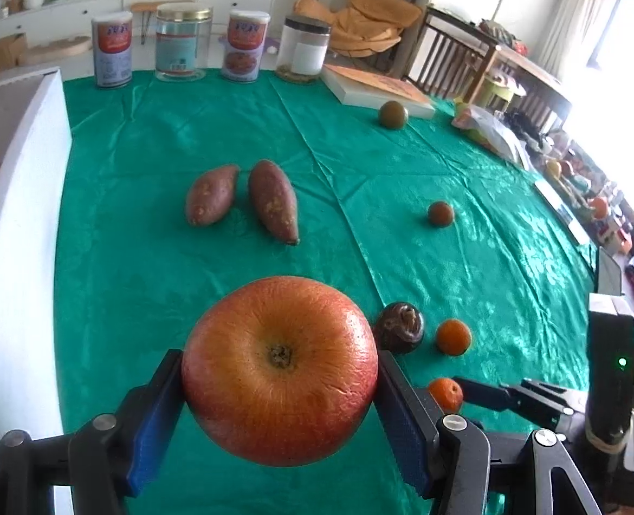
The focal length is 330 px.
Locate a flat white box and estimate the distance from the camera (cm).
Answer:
(377,92), 54.5 cm

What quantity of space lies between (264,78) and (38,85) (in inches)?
15.13

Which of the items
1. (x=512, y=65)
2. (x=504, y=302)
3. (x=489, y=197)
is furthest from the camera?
(x=512, y=65)

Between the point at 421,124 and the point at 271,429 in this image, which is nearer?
the point at 271,429

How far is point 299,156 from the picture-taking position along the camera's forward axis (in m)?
0.390

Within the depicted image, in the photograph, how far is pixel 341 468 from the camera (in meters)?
0.190

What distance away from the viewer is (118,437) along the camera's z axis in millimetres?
60

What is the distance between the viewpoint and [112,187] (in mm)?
281

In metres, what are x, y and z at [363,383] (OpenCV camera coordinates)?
(0.014, 0.036, 0.092)

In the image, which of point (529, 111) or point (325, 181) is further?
point (529, 111)

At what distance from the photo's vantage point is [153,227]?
0.266 m

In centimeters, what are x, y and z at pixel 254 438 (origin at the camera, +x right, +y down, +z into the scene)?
(-1.6, 5.0, 8.2)

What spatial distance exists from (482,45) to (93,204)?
240.1cm

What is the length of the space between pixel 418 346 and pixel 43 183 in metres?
0.346

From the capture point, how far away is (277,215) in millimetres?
279

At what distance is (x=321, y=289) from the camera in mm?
107

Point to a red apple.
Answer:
[279, 371]

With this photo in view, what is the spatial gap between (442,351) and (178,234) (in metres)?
0.251

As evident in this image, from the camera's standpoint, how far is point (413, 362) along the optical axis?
25.7 cm
